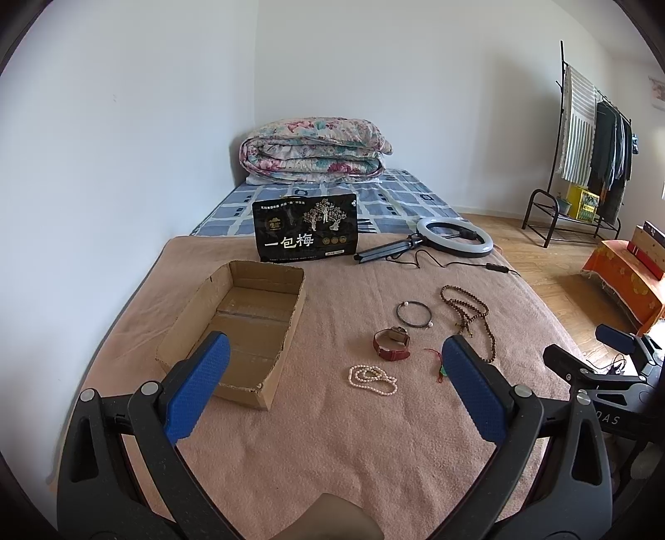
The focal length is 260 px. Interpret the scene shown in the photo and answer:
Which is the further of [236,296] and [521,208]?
[521,208]

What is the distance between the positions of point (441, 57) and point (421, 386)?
1.936 meters

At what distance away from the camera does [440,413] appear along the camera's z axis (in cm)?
28.2

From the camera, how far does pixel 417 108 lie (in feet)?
4.770

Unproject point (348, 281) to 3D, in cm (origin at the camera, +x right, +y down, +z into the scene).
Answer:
(3.3, 4.2, 54.0)

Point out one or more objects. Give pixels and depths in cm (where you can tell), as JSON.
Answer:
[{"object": "open shallow cardboard box", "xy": [237, 328], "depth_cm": 40.4}, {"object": "white pearl strand", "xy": [371, 379]}]

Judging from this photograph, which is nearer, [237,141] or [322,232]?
[322,232]

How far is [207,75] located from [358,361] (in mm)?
1085

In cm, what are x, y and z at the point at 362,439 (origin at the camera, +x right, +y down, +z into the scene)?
(3.5, 22.0, 25.8)

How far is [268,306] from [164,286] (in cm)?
26.5

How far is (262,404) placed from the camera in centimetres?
27.3

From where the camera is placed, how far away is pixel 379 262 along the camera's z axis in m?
0.605

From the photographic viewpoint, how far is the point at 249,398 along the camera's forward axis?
26.4 centimetres

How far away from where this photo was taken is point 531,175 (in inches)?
65.49

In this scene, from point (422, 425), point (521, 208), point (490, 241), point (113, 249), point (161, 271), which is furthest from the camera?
point (521, 208)

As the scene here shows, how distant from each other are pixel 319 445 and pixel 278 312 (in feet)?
0.810

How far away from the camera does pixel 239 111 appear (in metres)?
1.134

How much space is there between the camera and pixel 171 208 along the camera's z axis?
643 mm
